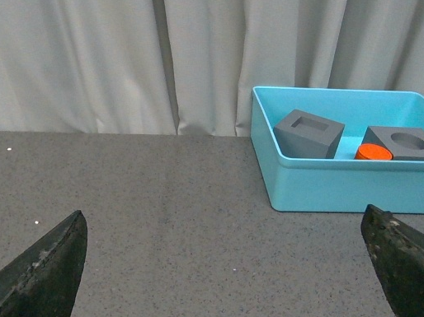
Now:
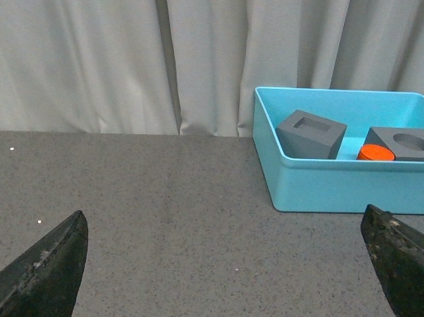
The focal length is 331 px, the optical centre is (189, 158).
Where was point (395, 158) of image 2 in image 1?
[393, 157]
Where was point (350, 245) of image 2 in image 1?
[348, 245]
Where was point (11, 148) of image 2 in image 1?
[9, 148]
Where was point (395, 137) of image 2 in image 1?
[393, 136]
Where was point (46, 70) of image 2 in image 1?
[43, 70]
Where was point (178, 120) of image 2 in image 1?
[176, 120]
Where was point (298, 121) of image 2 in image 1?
[295, 120]
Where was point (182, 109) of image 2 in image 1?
[180, 109]
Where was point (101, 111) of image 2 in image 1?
[98, 111]
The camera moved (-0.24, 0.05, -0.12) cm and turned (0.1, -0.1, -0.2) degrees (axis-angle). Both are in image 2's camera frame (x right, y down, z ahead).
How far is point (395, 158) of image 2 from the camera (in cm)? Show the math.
In image 1: (393, 157)
Lens distortion: small
Without the rotation = (393, 157) rotated by (-0.1, 0.1, 0.2) degrees = (394, 158)
Parallax in x = 394 - 395 = -1 px, too small to triangulate
Estimated depth ≈ 48.2 cm
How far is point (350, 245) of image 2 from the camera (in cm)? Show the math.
In image 1: (348, 245)
Lens distortion: small
Without the rotation = (348, 245) rotated by (-0.1, 0.1, 0.2) degrees = (348, 246)
Parallax in x = 348 - 350 = -2 px, too small to triangulate
Estimated depth ≈ 44.1 cm
